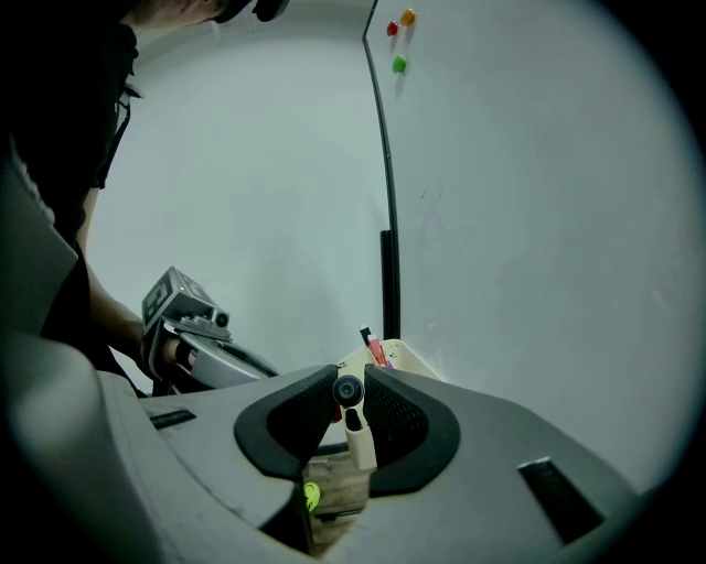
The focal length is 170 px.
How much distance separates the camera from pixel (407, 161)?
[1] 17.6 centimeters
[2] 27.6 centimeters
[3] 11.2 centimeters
1
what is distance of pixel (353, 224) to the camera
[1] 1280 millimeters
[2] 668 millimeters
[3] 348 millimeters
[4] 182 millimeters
2
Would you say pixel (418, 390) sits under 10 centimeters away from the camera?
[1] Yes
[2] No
1
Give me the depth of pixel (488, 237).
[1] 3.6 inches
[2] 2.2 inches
1
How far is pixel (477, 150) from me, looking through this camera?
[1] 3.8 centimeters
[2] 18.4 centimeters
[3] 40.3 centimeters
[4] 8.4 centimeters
4
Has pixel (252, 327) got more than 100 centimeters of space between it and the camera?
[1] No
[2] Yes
1
